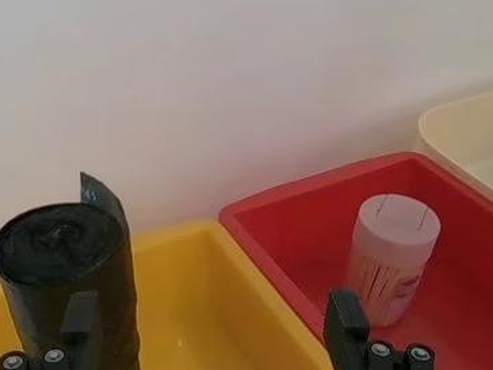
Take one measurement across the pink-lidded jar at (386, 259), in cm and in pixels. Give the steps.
Actual size: about 4.8 cm
Edges: (352, 246), (422, 273)
Size in pixels = sqrt((422 - 352)^2 + (273 - 246)^2) = 75 px
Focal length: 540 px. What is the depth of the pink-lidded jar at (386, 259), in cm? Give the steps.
Distance = focal length * actual size / size in pixels = 540 * 4.8 / 75 = 34.6 cm
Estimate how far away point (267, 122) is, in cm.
41.0
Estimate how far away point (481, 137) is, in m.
0.524
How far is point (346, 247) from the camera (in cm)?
45.0
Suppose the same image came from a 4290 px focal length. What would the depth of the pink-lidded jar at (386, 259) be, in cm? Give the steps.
Distance = focal length * actual size / size in pixels = 4290 * 4.8 / 75 = 274.6 cm
